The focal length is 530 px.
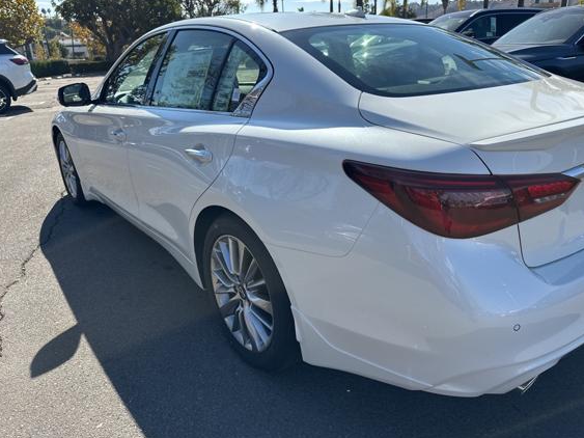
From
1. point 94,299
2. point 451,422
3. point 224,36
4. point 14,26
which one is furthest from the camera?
point 14,26

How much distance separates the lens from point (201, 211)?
266cm

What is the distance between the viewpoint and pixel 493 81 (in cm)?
242

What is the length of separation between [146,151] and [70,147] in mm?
1989

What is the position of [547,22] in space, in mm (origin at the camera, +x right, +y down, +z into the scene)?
(3835, -2954, 7813)

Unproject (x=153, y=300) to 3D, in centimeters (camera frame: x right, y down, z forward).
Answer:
(-91, 53, 344)

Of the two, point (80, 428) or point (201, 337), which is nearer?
point (80, 428)

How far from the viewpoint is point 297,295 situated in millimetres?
2135

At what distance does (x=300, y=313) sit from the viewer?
85.1 inches

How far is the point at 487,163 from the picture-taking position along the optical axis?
167cm

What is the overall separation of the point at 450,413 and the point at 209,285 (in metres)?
1.37

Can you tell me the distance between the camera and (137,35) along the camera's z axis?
4208cm

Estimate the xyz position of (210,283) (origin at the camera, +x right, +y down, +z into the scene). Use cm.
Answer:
(-45, 35, 287)

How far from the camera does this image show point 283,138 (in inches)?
84.7

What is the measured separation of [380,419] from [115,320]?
5.76ft

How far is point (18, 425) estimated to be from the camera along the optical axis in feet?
7.94

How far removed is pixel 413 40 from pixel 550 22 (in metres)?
6.26

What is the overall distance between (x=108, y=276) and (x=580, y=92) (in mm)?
3162

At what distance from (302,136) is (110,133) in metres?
2.07

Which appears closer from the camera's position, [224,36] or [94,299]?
[224,36]

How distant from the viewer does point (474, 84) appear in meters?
2.35

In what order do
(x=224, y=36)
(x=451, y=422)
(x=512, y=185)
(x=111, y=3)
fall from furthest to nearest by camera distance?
(x=111, y=3), (x=224, y=36), (x=451, y=422), (x=512, y=185)

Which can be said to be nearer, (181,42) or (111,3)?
(181,42)
